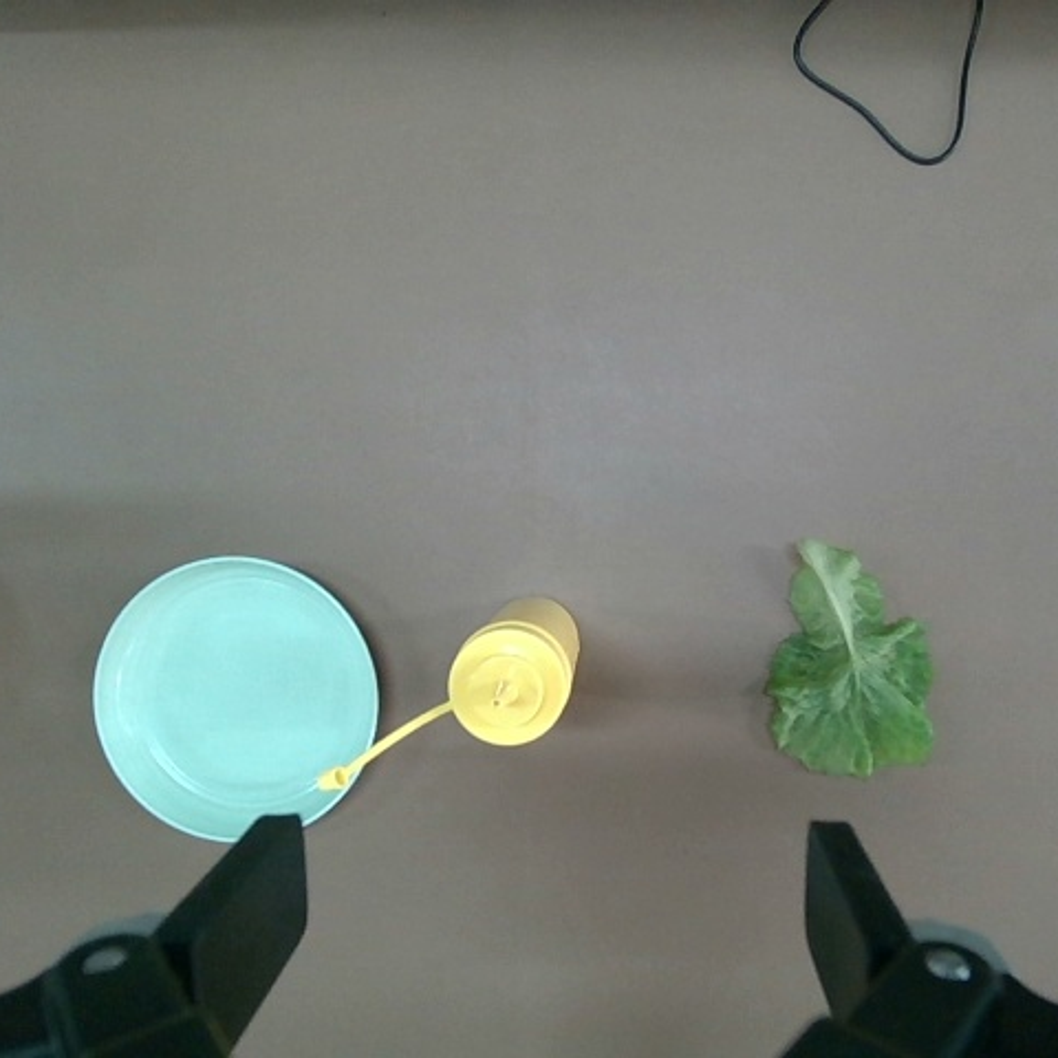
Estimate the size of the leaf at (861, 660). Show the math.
Real span ≈ 13.7 cm
Endpoints: (835, 775), (879, 586)
Span in the image = √((879 − 835)² + (775 − 586)²) = 194 px
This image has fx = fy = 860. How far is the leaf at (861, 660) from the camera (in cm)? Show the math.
Depth = focal length × real span / span in the image = 860 × 13.7 / 194 = 60.7 cm
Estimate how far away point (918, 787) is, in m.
0.607
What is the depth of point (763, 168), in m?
0.596
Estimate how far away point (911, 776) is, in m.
0.607
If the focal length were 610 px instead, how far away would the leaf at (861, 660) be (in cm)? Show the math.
Depth = focal length × real span / span in the image = 610 × 13.7 / 194 = 43.1 cm
